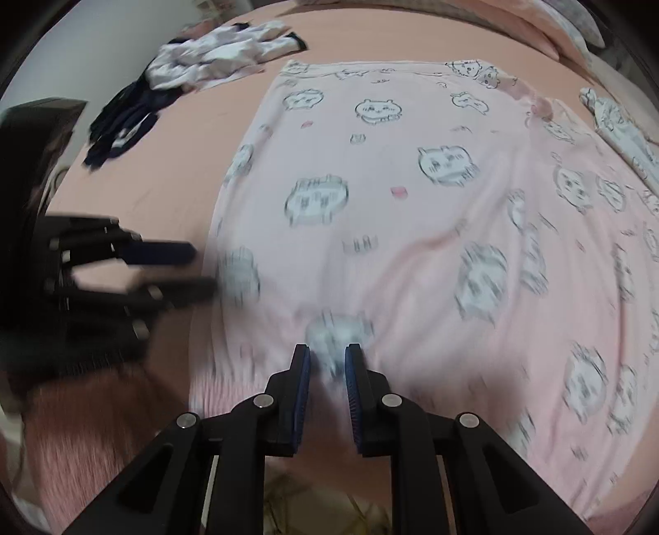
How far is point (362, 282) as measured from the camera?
142mm

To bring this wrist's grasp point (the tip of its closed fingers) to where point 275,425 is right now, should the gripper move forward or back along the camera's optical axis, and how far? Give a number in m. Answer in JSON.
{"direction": "back", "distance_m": 0.059}

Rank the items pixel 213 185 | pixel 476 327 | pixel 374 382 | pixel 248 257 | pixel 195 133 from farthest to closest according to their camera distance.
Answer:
pixel 195 133
pixel 213 185
pixel 248 257
pixel 476 327
pixel 374 382

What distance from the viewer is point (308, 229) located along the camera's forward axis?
6.31 inches

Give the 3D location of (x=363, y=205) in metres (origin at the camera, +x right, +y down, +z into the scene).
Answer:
(0.022, -0.053, 0.159)

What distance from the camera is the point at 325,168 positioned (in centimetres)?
17.7

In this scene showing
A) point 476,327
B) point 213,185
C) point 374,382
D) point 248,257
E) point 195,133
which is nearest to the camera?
point 374,382

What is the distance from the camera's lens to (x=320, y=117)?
0.661 feet

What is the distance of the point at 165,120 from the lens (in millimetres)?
293

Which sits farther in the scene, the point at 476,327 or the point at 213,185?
the point at 213,185

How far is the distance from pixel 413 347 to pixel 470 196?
0.107 meters

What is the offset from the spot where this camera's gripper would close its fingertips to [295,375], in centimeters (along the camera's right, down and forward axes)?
(-1.5, -0.1, -3.2)

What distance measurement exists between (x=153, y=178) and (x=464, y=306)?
0.354m

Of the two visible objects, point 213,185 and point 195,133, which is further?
point 195,133

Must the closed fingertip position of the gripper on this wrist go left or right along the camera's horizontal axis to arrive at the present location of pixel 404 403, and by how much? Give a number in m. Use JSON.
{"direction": "right", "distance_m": 0.023}

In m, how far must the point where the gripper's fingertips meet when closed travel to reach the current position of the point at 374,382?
0.040

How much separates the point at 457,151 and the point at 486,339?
14.0cm

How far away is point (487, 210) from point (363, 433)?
0.496ft

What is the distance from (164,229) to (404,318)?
227 mm

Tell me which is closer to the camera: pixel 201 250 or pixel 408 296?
pixel 408 296

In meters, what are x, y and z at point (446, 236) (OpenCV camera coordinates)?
(0.070, -0.031, 0.141)

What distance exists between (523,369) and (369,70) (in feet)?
1.077

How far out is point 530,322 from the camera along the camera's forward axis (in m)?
0.113

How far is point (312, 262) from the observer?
0.151m

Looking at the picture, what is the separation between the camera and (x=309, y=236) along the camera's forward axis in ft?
0.520

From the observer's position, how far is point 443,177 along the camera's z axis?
155mm

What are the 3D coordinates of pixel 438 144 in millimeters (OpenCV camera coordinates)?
(84, -112, 165)
